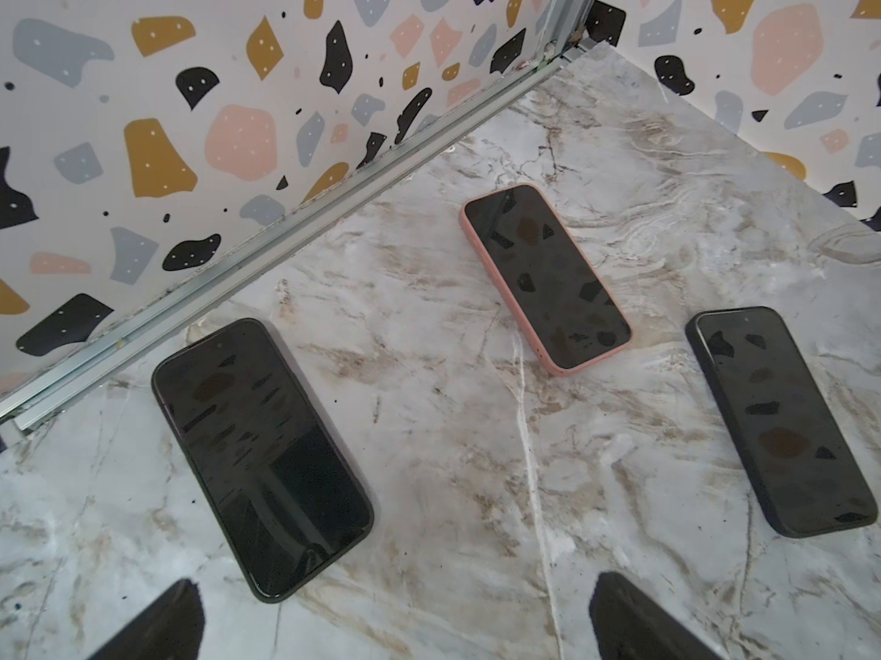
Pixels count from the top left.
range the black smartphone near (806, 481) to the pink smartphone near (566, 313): 18.0 cm
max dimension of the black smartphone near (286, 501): 15.0 cm
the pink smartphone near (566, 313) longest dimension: 14.8 cm
